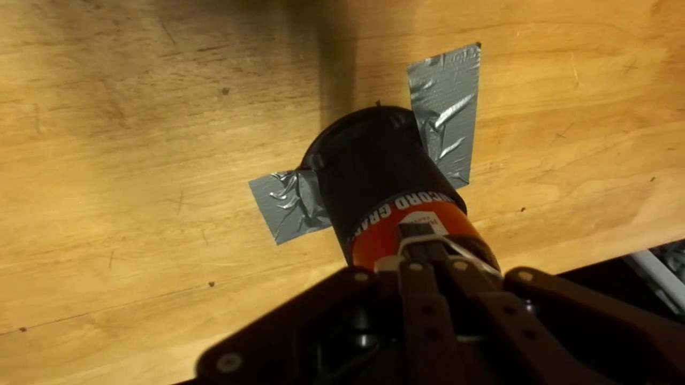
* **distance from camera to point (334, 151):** 25.3 cm
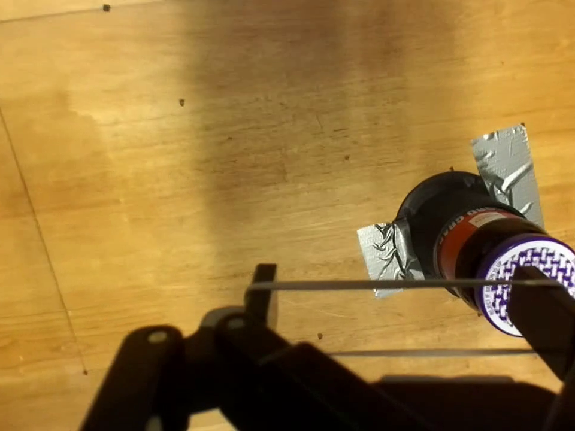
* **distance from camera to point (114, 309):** 40.6 cm
